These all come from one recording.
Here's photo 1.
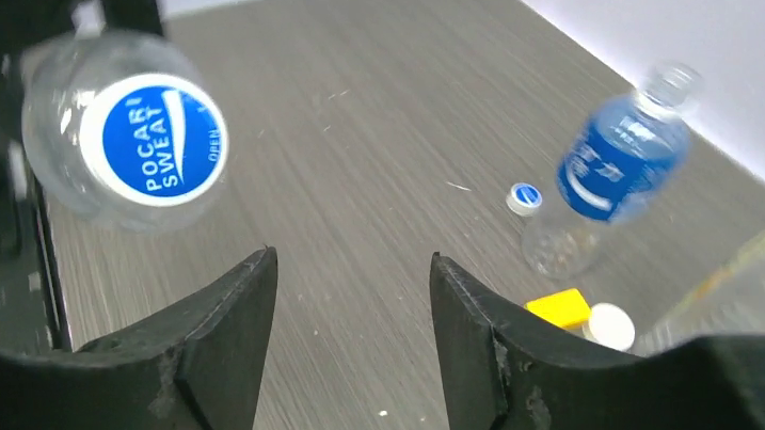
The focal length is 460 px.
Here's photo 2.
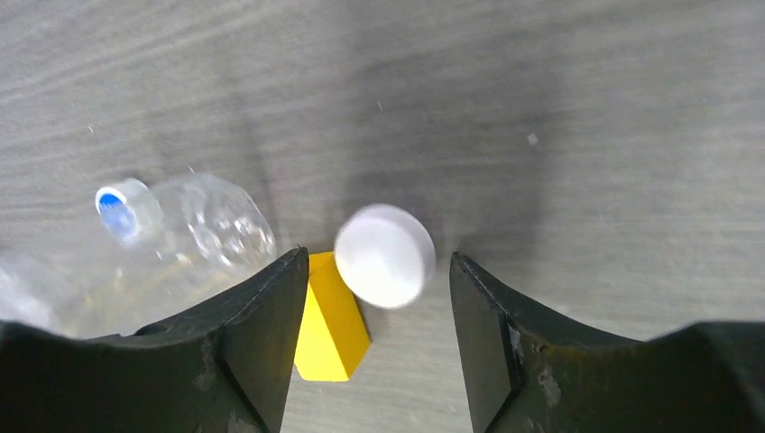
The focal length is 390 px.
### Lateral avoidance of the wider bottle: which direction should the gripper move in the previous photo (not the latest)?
left

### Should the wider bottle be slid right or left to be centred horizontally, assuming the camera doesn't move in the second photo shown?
right

